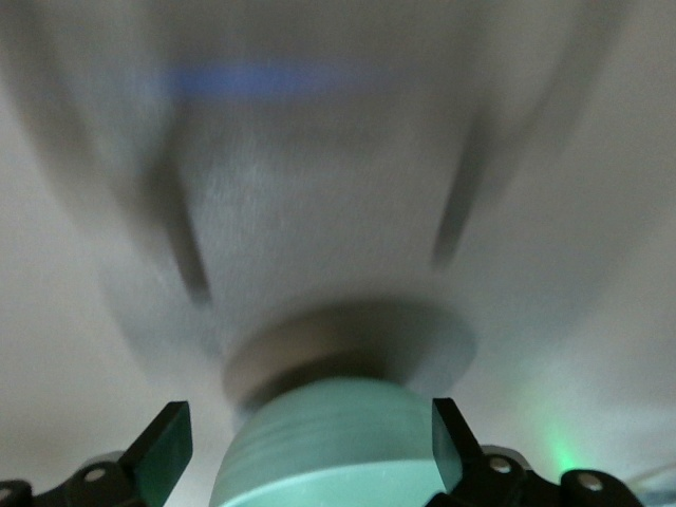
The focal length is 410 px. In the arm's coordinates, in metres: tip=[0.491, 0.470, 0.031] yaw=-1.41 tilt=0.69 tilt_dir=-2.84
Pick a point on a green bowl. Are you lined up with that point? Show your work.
Green bowl: pixel (338, 445)
Spot straight below the gripper: (313, 403)
Error right in the image ~ 0.007 m
Error up in the image ~ -0.004 m
Image right, in the arm's axes = (cos(yaw), sin(yaw)) = (cos(-1.41), sin(-1.41)) = (0.160, -0.987)
Image up, in the arm's axes = (-sin(yaw), cos(yaw)) = (0.987, 0.160)
Move = error right * image right + error up * image up = 0.007 * (0.160, -0.987) + (-0.004) * (0.987, 0.160) = (-0.003, -0.008) m
New position = tip + move = (0.491, 0.470) + (-0.003, -0.008) = (0.488, 0.462) m
Length of the move = sqrt((-0.003)**2 + (-0.008)**2) = 0.009 m
Lined up (within 0.02 m)? 0.009 < 0.02, so yes
